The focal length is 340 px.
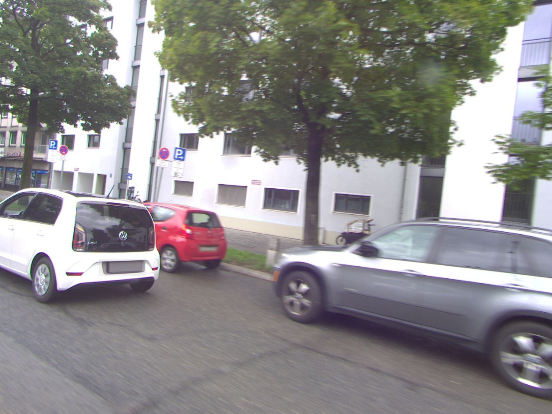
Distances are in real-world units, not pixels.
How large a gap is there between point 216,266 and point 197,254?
3.80 ft

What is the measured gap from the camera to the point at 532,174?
278 inches

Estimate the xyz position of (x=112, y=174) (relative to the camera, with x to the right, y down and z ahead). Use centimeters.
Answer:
(-1175, -226, 2493)

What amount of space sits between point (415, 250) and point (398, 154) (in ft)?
22.0

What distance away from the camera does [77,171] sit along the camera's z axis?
2726cm

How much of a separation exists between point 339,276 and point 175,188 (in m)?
18.6

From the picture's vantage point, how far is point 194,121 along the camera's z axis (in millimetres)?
9486

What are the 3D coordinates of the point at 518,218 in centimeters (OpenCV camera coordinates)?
(933, 42, 1289)

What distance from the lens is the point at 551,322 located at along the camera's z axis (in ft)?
12.3

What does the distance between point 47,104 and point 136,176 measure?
298 inches

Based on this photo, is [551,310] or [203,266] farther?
[203,266]

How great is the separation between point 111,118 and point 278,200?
11179 mm

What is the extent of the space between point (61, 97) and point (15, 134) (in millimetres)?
19610

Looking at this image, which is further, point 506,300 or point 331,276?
point 331,276

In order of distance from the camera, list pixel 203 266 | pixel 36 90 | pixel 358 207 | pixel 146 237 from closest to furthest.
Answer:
pixel 146 237 < pixel 203 266 < pixel 358 207 < pixel 36 90

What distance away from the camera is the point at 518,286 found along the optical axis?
12.2 ft

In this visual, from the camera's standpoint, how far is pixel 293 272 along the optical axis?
566 cm

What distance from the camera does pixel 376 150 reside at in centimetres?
936

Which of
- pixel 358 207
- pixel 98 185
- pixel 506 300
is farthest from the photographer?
pixel 98 185

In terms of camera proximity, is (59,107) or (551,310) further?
(59,107)

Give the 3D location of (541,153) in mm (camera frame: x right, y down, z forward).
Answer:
(5707, -1102, 7230)

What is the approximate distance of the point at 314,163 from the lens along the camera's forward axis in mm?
8774

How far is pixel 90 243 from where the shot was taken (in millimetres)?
4267
